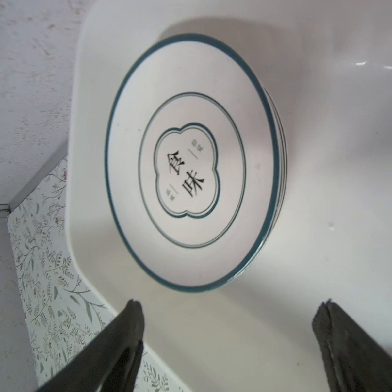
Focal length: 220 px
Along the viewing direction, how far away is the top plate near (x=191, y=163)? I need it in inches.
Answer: 7.1
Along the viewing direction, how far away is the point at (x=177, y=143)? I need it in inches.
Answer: 7.5
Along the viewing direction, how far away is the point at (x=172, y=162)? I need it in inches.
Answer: 7.7
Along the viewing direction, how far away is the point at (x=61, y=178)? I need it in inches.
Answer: 17.6
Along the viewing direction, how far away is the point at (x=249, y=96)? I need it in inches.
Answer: 5.3
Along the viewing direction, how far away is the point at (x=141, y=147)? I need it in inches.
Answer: 8.7
